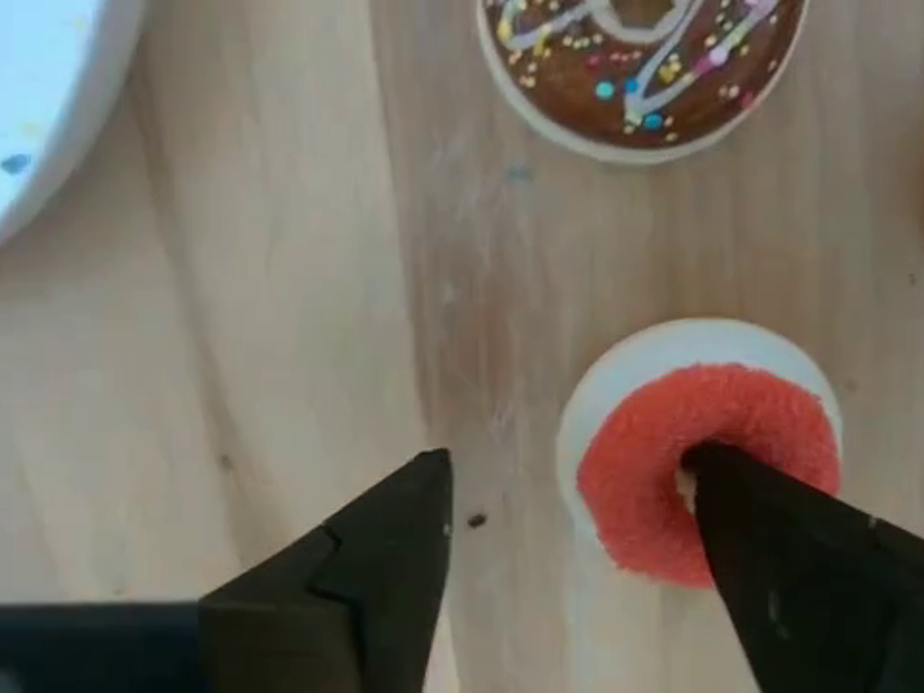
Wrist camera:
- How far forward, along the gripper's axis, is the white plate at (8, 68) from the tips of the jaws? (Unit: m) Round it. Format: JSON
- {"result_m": 0.03}
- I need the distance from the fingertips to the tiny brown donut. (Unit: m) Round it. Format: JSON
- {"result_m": 0.06}
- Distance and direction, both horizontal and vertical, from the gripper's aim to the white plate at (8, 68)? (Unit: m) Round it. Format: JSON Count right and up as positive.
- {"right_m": -0.10, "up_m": 0.07}
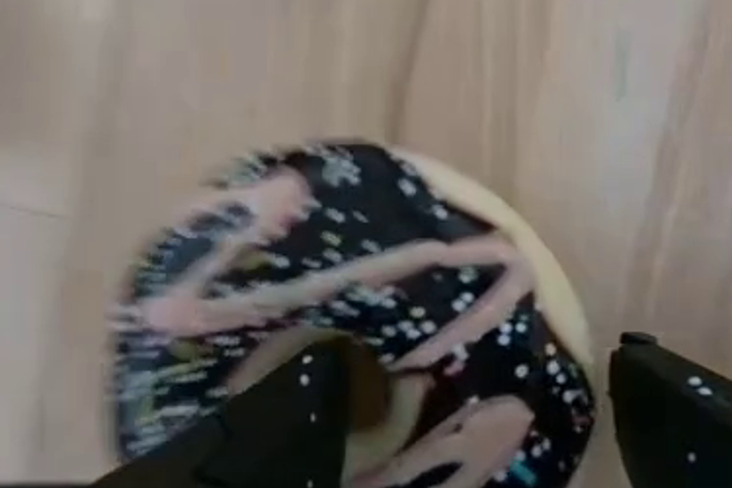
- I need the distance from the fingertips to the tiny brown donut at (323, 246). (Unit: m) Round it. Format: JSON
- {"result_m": 0.03}
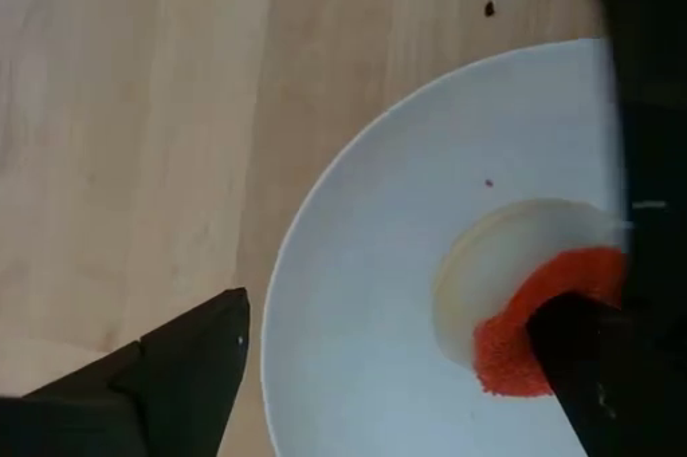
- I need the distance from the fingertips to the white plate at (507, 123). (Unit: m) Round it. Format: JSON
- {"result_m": 0.07}
